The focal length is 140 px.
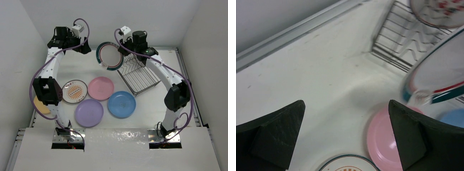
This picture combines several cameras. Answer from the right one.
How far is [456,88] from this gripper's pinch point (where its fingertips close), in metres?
0.204

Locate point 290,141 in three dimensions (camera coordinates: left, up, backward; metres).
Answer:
(0.050, -0.044, -0.114)

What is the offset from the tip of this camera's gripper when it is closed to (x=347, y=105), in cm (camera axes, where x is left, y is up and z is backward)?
(0.3, -3.5, -24.7)

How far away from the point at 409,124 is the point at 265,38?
455mm

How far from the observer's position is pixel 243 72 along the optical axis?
37.2 cm

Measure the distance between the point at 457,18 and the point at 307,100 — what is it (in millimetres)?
457

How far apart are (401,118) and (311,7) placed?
0.429m

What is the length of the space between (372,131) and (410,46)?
0.287m

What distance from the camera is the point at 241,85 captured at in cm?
36.6

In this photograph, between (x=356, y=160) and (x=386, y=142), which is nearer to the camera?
(x=356, y=160)

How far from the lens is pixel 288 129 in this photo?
11.1 cm

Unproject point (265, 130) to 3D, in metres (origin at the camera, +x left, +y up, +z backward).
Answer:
(0.051, -0.026, -0.082)

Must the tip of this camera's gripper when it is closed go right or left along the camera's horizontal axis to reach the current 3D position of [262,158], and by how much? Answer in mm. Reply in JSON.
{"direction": "left", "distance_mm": 45}

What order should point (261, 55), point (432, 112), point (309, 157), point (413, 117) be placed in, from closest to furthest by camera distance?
point (413, 117) < point (309, 157) < point (261, 55) < point (432, 112)

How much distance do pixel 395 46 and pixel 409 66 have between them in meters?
0.076

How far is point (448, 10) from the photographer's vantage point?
14.22 inches

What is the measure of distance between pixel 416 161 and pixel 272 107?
0.377 metres

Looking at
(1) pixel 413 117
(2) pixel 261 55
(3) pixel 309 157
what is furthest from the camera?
(2) pixel 261 55

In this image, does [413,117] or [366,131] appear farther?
[366,131]

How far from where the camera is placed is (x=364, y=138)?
1.277 ft

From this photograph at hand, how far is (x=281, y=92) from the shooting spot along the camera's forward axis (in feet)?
1.237

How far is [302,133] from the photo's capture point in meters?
0.369

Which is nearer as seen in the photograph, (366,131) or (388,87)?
(366,131)

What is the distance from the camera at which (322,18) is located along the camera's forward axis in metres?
0.428

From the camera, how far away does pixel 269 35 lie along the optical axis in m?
0.404

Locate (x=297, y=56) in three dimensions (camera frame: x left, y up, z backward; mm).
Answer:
(153, 89, -398)

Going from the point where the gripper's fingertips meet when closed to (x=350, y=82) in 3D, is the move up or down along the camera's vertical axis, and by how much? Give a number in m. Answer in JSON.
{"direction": "up", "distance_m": 0.030}
